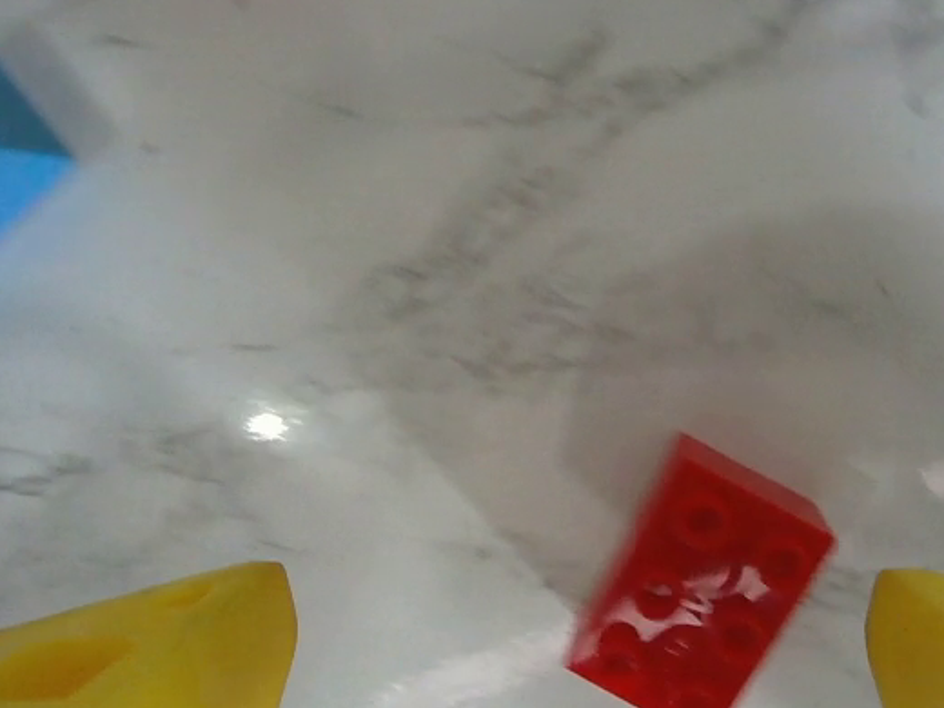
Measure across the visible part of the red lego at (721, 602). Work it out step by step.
Real size ≈ 3.1 cm
Edges: (625, 551), (777, 632)
Apparent size = sqrt((777 - 625)^2 + (632 - 551)^2) = 172 px
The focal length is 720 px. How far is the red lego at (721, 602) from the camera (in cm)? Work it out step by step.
Distance = focal length * real size / apparent size = 720 * 3.1 / 172 = 13.0 cm
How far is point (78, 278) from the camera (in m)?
0.158
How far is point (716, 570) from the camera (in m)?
0.128
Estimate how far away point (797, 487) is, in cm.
14.6
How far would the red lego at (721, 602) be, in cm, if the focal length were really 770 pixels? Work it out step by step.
Distance = focal length * real size / apparent size = 770 * 3.1 / 172 = 13.9 cm
